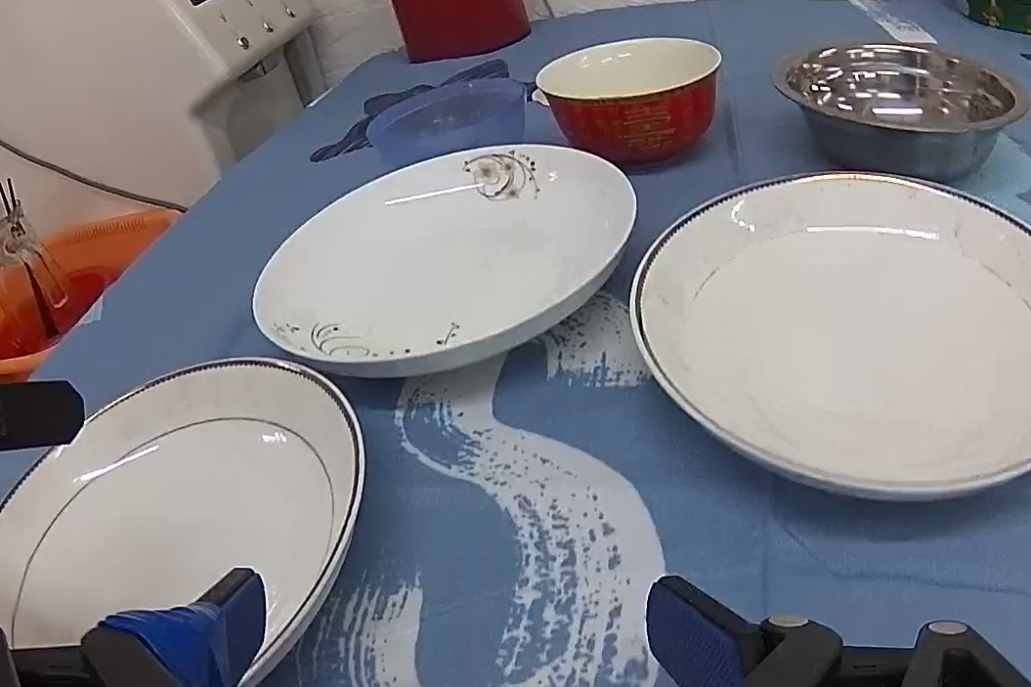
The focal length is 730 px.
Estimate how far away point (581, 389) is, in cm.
27.3
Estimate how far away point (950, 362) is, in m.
0.219
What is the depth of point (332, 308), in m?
0.350
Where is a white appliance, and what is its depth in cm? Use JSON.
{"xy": [130, 64], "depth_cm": 66.5}
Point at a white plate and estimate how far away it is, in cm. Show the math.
Location: (451, 258)
Endpoints: (258, 325), (634, 200)
Apparent span = sqrt((634 - 258)^2 + (325 - 200)^2) = 396 px
Physical span ≈ 17.8 cm
Depth = focal length * physical span / apparent span = 730 * 17.8 / 396 = 32.8 cm
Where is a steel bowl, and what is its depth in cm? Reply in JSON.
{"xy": [955, 104], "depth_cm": 31.9}
